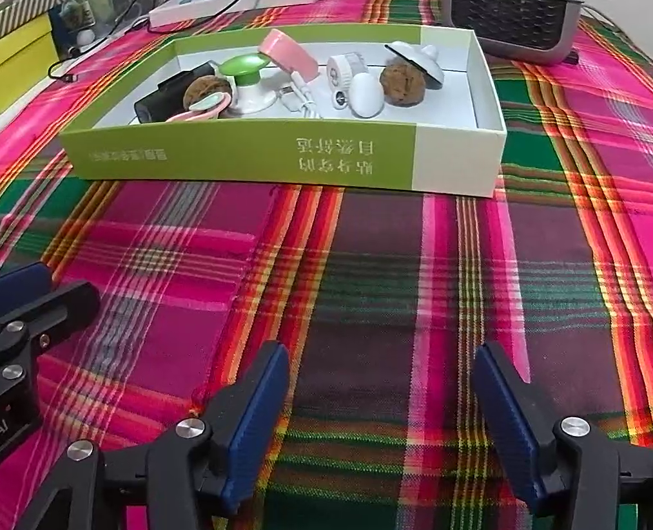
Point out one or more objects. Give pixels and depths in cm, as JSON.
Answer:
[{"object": "plaid tablecloth", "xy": [639, 270], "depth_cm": 13.2}]

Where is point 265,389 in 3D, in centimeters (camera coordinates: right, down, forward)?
(-1.6, 3.1, 9.5)

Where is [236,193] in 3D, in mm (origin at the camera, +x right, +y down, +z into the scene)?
(-44, -34, 187)

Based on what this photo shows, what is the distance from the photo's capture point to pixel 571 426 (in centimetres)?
6.8

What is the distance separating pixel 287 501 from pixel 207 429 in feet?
0.135

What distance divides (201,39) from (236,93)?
9.2 cm

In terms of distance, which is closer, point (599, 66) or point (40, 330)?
point (40, 330)

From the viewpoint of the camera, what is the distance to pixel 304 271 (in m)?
0.152

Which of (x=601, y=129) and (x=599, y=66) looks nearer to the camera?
(x=601, y=129)

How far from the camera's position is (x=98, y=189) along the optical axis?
207 millimetres

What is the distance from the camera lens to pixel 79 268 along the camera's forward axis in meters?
0.167

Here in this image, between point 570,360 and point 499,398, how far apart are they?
1.94 inches

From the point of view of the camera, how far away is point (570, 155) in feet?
0.605

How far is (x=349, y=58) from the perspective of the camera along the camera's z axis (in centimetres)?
21.8

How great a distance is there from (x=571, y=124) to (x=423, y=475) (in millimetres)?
222

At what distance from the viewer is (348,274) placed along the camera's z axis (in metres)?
0.149

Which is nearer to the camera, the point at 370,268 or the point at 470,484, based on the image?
the point at 470,484

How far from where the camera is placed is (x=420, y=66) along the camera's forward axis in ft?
0.701
